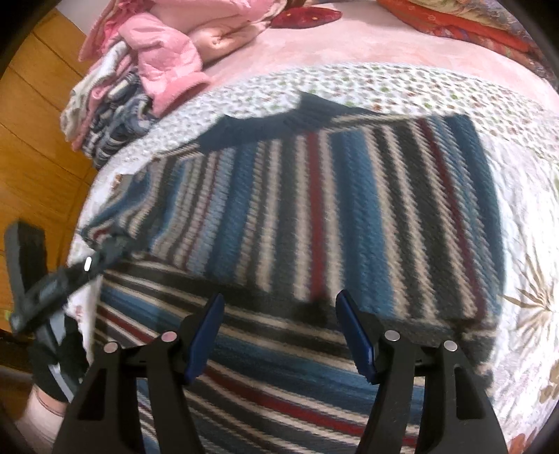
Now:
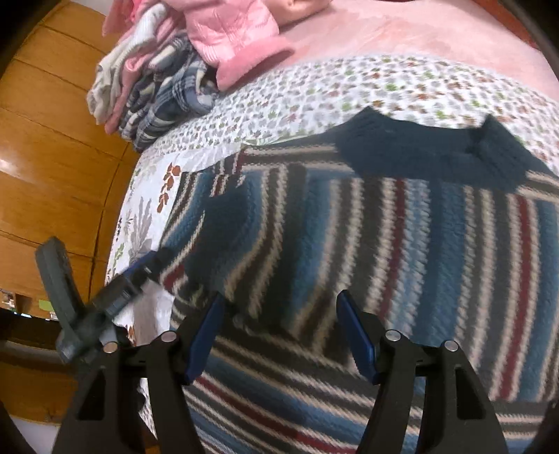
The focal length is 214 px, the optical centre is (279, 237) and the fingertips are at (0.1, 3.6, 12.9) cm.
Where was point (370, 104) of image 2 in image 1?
[231, 113]
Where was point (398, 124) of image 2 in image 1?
[239, 121]
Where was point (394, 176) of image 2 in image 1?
[216, 149]
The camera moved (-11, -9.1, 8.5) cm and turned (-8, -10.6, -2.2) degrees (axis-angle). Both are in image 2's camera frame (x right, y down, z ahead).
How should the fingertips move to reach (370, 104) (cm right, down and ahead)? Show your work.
Same point in image 1: (231, 113)
Lens distortion: too large to triangulate
Depth ~ 17.5 cm
Right of the camera ~ 9.4 cm
Down from the camera ~ -13.8 cm
From the fingertips = (right, down, depth) - fingertips = (9.4, -13.8, 17.5) - (0.1, 3.6, 12.9) = (9.3, -17.4, 4.6) cm
Is that point where the fingertips would close? no
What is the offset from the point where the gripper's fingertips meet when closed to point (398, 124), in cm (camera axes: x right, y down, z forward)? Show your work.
Same point in image 1: (239, 121)
Lens distortion: too large to triangulate
Depth ~ 15.1 cm
Right of the camera ~ 10.7 cm
Down from the camera ~ -10.1 cm
From the fingertips = (right, down, depth) - fingertips = (10.7, -10.1, 15.1) - (0.1, 3.6, 12.9) = (10.6, -13.7, 2.2) cm
Is that point where the fingertips would close? no
